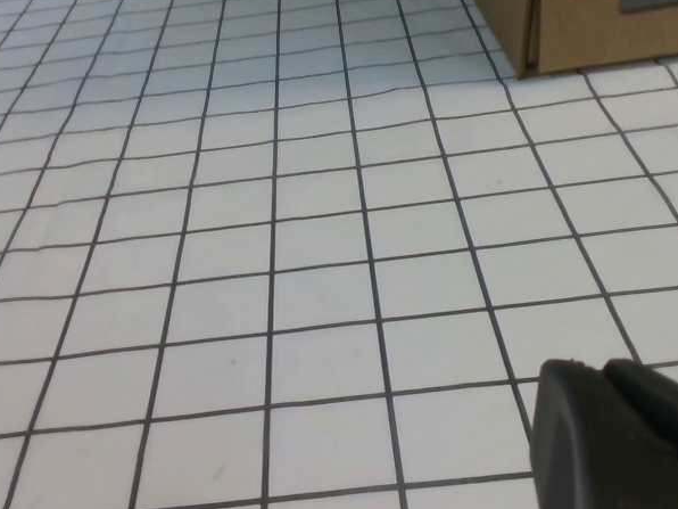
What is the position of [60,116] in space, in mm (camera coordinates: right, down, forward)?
(-184, -91, 461)

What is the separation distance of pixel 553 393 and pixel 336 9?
0.483 metres

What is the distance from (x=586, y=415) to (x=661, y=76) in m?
0.370

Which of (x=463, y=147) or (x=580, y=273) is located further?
(x=463, y=147)

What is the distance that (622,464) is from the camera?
83mm

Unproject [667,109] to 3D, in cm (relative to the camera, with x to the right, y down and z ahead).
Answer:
(17.8, -7.9, 38.2)

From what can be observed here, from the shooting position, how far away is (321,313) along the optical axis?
29.8cm

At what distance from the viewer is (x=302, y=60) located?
48.1cm

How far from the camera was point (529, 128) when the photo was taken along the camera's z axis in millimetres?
385

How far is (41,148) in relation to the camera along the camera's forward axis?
43.2cm

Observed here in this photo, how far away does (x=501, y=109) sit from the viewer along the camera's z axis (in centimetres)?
40.2

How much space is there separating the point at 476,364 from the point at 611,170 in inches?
5.64

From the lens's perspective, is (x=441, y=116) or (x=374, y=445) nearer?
(x=374, y=445)

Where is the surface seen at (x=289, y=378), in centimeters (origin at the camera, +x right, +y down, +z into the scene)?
(-2.0, 4.9, 27.3)

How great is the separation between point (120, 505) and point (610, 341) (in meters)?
0.191

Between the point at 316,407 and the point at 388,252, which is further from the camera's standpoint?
the point at 388,252

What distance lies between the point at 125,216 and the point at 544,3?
10.10 inches

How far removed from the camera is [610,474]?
3.17 inches

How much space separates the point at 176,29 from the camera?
21.56 inches

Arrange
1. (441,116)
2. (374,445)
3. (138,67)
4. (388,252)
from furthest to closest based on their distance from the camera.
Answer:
(138,67), (441,116), (388,252), (374,445)

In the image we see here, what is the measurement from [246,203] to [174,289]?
2.67 inches

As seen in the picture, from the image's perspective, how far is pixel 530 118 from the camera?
392mm

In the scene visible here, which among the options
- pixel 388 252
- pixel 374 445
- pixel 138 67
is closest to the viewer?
pixel 374 445
